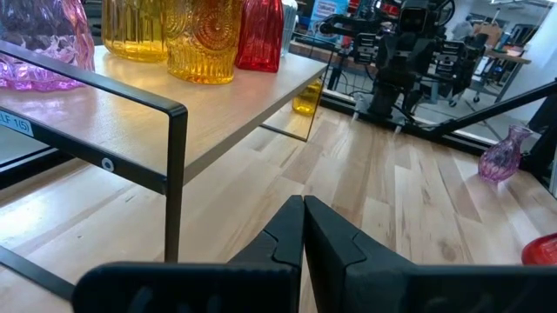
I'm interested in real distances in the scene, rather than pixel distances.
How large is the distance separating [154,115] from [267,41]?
0.20 meters

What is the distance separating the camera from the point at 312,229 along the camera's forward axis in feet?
0.28

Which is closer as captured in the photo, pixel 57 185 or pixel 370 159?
pixel 57 185

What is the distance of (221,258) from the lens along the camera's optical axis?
27.2 cm

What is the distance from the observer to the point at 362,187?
0.44 meters

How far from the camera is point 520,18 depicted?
153.16 inches

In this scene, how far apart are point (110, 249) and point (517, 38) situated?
5.43 meters

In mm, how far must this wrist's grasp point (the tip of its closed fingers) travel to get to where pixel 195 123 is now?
105

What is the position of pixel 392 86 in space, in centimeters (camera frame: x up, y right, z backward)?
(17.2, 26.6, -66.4)

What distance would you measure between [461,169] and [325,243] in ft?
2.04

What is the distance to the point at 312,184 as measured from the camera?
41.5 centimetres

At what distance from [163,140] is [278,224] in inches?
4.01

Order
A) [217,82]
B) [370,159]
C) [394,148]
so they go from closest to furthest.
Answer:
1. [217,82]
2. [370,159]
3. [394,148]

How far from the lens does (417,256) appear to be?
12.95 inches

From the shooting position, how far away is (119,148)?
0.449 feet

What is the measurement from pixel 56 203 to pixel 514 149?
71.5cm

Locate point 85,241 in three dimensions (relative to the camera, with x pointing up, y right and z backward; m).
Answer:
(-0.075, -0.178, -0.255)

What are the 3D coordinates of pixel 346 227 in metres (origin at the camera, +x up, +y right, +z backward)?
(-0.018, 0.018, -0.076)

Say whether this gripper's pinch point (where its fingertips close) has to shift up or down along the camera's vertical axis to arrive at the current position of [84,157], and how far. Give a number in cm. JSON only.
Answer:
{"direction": "up", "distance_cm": 2.0}

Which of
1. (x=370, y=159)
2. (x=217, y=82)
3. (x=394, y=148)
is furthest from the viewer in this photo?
(x=394, y=148)

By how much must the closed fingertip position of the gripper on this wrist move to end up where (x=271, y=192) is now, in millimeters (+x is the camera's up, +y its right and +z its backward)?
(-26, -21, -270)

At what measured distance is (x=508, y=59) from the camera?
406.7cm

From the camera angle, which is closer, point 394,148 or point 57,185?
point 57,185

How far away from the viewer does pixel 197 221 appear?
30.7cm

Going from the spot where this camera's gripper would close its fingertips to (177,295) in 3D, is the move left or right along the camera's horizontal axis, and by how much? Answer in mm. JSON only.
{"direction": "left", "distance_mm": 23}

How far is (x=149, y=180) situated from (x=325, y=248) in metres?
0.09

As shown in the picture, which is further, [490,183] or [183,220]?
[490,183]
